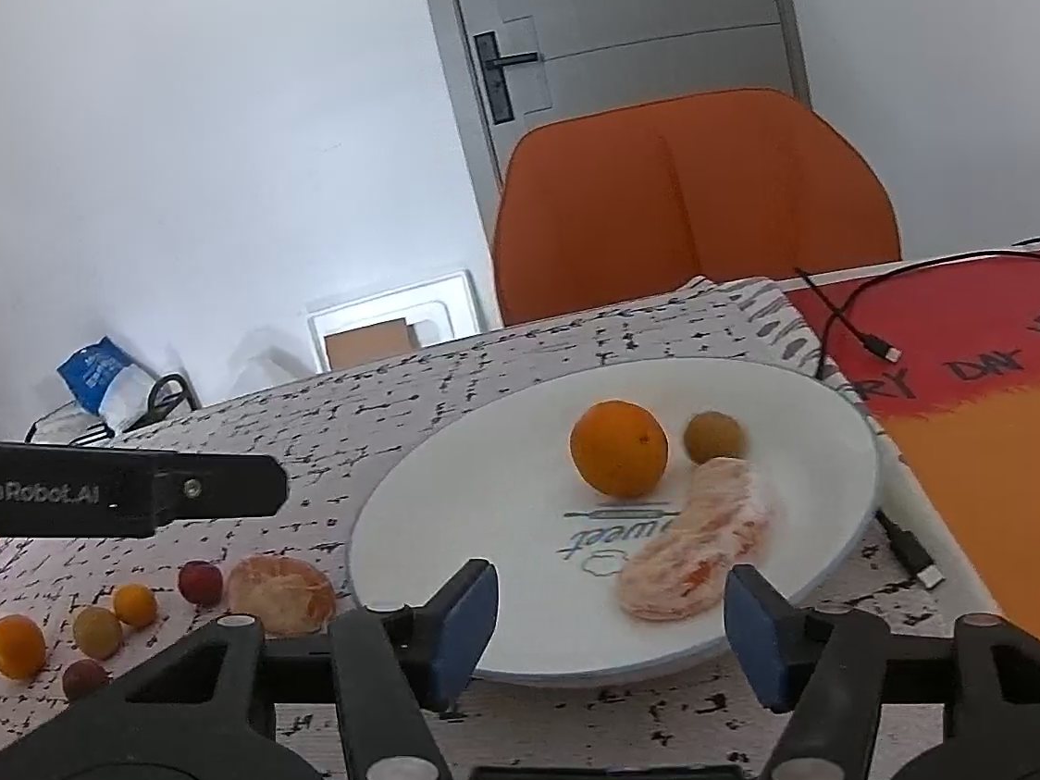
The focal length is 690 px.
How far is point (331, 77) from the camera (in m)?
1.54
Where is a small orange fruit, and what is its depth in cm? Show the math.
Pixel: (621, 449)
Edge pixels: (584, 413), (655, 485)
Span in the image = sqrt((655 - 584)^2 + (485 - 413)^2) = 101 px
Physical span: about 4.4 cm
Depth = focal length * physical span / span in the image = 690 * 4.4 / 101 = 30.1 cm
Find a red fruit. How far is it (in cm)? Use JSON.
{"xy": [199, 578], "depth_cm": 29.3}
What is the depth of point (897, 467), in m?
0.27
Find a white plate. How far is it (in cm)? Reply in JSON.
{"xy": [497, 491], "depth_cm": 31.9}
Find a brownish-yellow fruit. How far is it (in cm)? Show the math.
Pixel: (713, 432)
Edge pixels: (683, 440), (744, 431)
Span in the image = sqrt((744 - 683)^2 + (440 - 431)^2) = 62 px
Physical span: about 2.8 cm
Depth = focal length * physical span / span in the image = 690 * 2.8 / 62 = 31.2 cm
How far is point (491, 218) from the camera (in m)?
1.72
